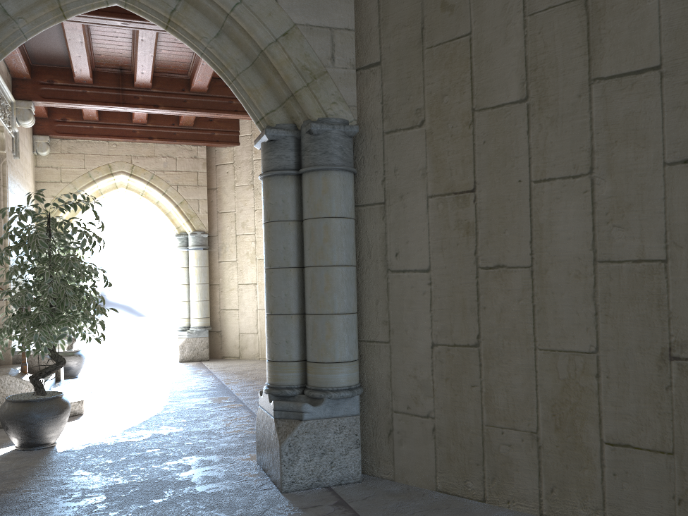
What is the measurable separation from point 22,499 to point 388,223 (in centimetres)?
216

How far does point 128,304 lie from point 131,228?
123cm

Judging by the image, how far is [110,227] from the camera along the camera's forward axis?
9916mm

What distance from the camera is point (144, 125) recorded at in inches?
325

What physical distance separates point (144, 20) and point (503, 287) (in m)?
3.48

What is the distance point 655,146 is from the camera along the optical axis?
7.35 feet

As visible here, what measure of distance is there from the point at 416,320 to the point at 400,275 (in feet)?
0.75

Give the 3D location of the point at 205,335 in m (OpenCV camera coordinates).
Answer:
(-1.89, 1.05, 8.46)

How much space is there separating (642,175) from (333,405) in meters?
1.66

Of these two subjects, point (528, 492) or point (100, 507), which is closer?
point (528, 492)

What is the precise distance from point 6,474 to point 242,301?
5.34m

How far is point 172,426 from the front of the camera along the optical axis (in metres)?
4.34

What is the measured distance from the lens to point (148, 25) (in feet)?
15.5

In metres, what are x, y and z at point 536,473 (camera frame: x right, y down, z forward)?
(0.78, 0.88, 2.50)

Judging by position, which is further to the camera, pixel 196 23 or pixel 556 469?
pixel 196 23

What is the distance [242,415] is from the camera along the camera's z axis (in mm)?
4679

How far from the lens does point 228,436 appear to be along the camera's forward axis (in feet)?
13.1

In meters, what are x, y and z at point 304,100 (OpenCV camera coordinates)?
(-0.19, -0.75, 3.02)

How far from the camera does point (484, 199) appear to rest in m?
2.69

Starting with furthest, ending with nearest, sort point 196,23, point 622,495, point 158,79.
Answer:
point 158,79, point 196,23, point 622,495

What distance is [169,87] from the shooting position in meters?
6.92

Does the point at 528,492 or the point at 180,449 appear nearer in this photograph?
the point at 528,492

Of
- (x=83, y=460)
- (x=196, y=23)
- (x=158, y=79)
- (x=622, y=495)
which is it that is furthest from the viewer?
(x=158, y=79)
